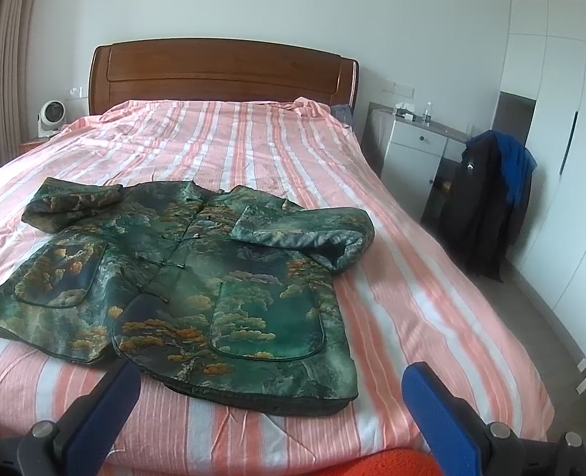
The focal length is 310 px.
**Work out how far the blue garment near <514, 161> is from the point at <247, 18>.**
Best guess: 2.14 meters.

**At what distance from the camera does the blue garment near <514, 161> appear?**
Around 1.67 meters.

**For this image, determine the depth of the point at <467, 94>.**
Its depth is about 2.44 meters.

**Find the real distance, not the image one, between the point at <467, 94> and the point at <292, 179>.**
That's roughly 2.54 meters.

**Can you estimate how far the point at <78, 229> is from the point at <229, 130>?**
I'd say 1.29 meters.

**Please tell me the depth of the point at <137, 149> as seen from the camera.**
That's 1.19 meters.

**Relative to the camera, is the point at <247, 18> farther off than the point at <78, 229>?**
Yes.

